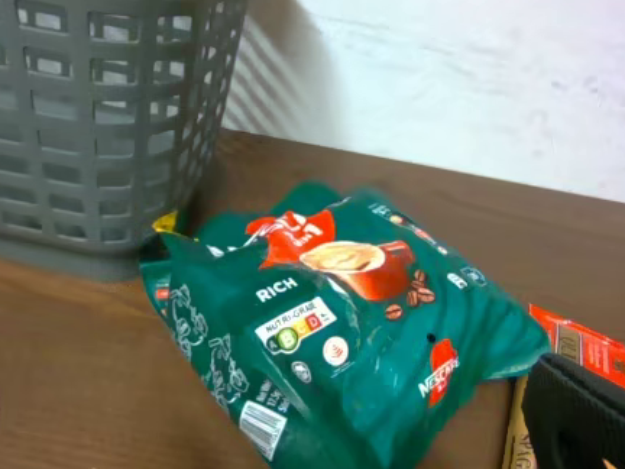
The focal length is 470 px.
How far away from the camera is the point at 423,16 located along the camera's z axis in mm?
542

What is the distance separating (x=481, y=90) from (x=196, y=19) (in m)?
0.438

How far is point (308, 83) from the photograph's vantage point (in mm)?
584

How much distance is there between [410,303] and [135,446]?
17.3cm

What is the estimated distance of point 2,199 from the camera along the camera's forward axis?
0.939 ft

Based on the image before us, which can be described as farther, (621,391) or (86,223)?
(86,223)

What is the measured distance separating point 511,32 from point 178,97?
440 millimetres

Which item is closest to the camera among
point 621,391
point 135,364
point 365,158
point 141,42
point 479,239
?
point 621,391

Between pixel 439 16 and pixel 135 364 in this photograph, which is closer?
pixel 135 364

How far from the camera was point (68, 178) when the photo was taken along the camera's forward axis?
0.898ft

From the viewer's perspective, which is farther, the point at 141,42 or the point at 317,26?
the point at 317,26

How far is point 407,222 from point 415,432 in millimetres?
153

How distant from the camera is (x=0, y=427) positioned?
234 millimetres

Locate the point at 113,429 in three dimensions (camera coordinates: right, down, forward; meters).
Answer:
(-0.109, 0.107, 0.249)

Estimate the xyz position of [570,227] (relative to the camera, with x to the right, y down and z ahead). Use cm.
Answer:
(29.8, -0.8, 57.2)

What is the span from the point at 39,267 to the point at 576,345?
39.1 cm

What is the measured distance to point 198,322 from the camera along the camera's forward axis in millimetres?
267

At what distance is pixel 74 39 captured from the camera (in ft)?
0.709

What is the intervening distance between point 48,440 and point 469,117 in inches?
22.13

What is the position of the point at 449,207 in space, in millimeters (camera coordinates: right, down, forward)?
(155, -31, 555)

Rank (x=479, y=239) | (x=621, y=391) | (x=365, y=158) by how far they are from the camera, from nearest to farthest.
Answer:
(x=621, y=391) → (x=479, y=239) → (x=365, y=158)

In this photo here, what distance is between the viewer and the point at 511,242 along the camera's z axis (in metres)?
0.516

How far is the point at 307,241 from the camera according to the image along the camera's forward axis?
33.1 centimetres
